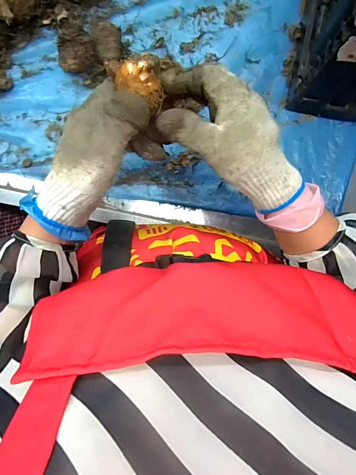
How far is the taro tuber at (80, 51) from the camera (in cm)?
44.1
